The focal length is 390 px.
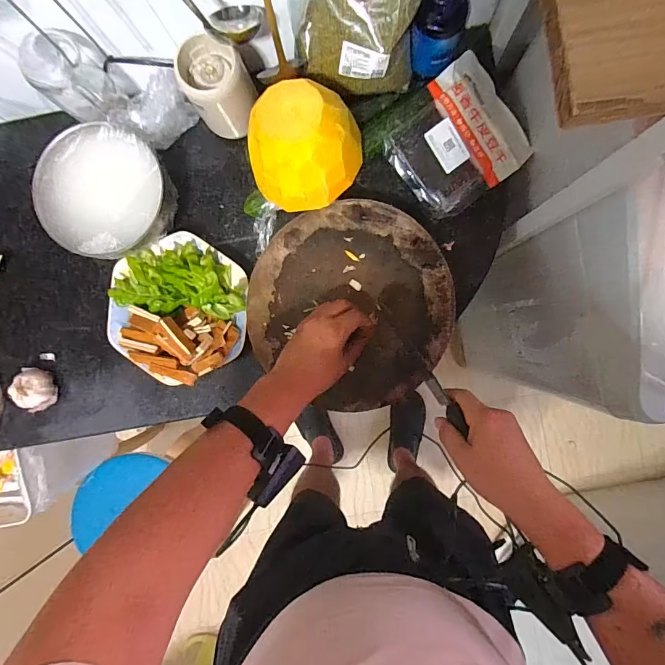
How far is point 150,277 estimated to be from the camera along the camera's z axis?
0.550 m

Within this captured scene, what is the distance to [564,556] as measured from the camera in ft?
1.068

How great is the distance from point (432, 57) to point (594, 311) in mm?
396

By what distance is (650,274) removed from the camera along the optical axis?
40.3 cm

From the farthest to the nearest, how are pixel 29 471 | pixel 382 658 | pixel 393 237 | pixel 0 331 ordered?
pixel 29 471
pixel 0 331
pixel 393 237
pixel 382 658

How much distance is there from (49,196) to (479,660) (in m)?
0.688

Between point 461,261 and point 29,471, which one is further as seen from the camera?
point 29,471

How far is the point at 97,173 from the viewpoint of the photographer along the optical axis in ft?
1.721

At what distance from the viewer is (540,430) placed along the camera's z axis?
4.495 feet

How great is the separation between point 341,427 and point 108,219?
1034 mm

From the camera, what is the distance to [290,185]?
0.480 m

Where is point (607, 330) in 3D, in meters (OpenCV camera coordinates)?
(0.340, -0.002, 0.469)

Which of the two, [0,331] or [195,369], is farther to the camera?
[0,331]

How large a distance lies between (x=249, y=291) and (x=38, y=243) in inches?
14.23

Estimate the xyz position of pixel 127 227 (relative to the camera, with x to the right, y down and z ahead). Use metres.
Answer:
(-0.266, -0.137, 0.524)

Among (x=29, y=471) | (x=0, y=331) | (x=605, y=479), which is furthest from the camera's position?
(x=605, y=479)

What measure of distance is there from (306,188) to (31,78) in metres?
0.331

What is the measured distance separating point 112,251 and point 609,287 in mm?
620

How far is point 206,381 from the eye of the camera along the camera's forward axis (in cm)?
59.6

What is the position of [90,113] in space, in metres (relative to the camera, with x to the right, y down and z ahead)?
(-0.314, -0.286, 0.526)

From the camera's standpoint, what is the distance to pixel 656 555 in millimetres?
1329

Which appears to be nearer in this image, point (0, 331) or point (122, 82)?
point (122, 82)

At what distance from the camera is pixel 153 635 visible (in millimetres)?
286
